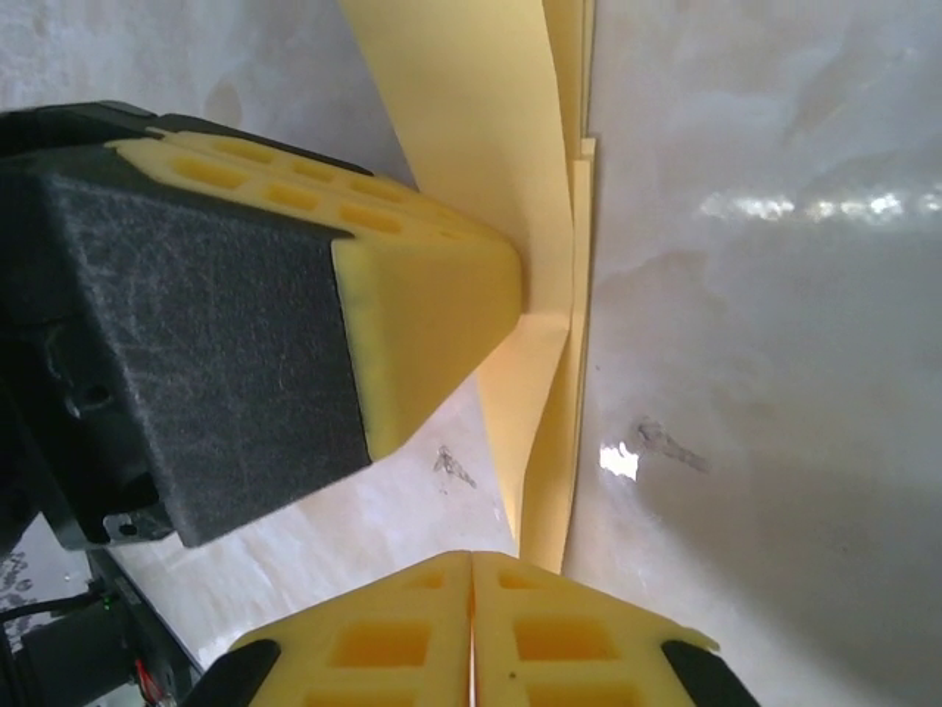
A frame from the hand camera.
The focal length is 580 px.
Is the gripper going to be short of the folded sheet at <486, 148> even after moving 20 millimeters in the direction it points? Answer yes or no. Yes.
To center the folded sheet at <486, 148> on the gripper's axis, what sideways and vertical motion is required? Right 2 millimeters, up 61 millimeters.
